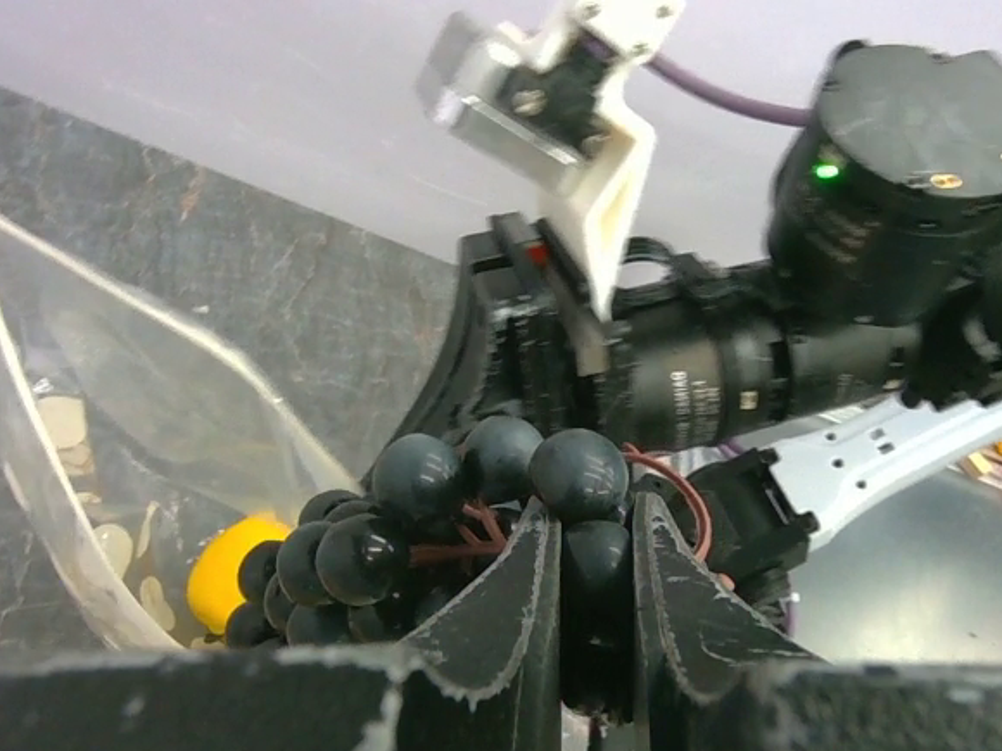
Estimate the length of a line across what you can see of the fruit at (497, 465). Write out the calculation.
Physical span ≈ 1.8 cm
Edges: (490, 504), (508, 416)
Apparent span = sqrt((508 - 490)^2 + (504 - 416)^2) = 90 px
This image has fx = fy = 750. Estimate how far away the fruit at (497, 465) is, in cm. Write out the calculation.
Distance from the camera = focal length * physical span / apparent span = 750 * 1.8 / 90 = 15.0 cm
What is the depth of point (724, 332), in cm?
22.5
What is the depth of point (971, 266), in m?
0.236
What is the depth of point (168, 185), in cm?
58.4
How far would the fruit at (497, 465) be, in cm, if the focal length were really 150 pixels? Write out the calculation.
Distance from the camera = focal length * physical span / apparent span = 150 * 1.8 / 90 = 3.0 cm
